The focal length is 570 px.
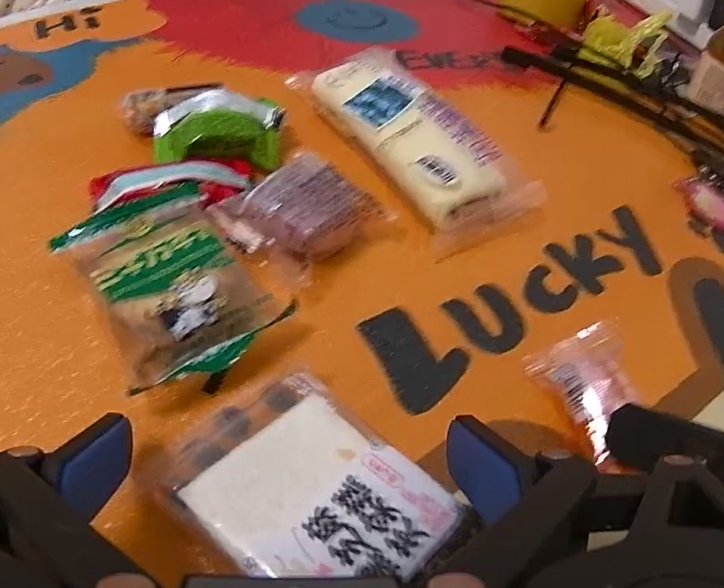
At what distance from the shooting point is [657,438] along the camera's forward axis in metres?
0.136

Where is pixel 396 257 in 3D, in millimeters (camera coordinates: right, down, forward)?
(14, -15, 233)

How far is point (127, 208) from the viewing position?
200 mm

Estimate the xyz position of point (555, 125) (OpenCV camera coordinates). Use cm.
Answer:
(12.4, -10.4, 33.1)

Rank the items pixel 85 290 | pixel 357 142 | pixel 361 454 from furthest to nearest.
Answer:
pixel 357 142 → pixel 85 290 → pixel 361 454

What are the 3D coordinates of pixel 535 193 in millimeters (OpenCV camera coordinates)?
(80, -45, 248)

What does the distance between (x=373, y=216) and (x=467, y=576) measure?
0.579ft

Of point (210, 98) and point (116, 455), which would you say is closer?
point (116, 455)

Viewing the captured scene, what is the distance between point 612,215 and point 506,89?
12.5cm

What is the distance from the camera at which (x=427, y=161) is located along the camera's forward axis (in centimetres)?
23.8

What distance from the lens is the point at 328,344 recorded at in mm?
200

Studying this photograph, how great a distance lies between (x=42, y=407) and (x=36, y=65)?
0.865 feet

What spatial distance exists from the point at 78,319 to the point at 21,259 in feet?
0.147

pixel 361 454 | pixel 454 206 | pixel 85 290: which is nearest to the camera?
pixel 361 454

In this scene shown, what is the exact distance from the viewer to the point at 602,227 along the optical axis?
270mm

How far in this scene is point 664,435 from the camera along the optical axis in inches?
5.27

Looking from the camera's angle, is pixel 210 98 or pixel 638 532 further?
pixel 210 98

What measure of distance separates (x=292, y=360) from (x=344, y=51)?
0.809ft

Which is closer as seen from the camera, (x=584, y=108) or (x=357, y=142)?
(x=357, y=142)

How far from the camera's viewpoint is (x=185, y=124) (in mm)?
237

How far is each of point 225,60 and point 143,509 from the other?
10.99 inches

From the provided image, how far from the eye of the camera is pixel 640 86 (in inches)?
14.75

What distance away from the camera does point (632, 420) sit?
0.477 feet
